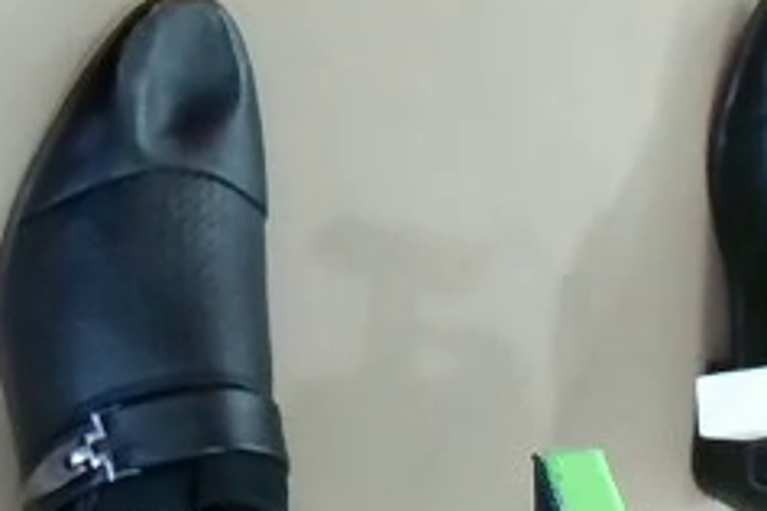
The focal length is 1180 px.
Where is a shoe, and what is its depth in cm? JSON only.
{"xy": [131, 270], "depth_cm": 38.6}
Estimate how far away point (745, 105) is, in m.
0.536
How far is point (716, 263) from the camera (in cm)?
56.4
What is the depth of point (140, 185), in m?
0.394
